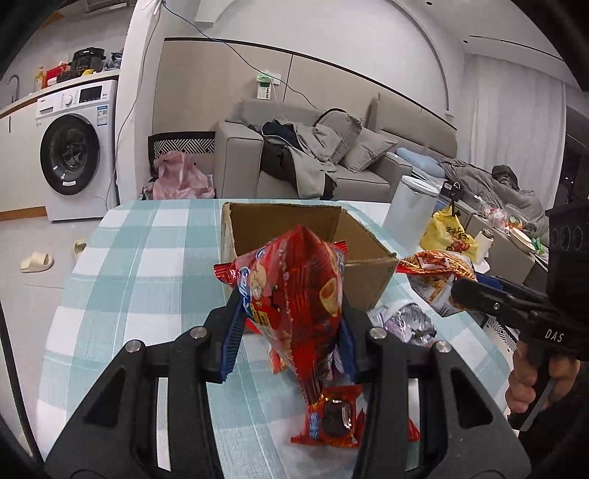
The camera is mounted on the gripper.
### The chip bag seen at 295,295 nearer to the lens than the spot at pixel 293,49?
Yep.

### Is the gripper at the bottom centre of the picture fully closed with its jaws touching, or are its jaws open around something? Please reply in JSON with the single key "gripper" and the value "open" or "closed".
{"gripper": "open"}

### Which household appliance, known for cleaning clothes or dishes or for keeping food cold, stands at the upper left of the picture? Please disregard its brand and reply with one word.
Washer

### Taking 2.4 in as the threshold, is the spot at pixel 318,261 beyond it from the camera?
Yep.

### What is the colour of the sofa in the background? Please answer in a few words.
Grey

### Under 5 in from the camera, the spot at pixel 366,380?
Yep.

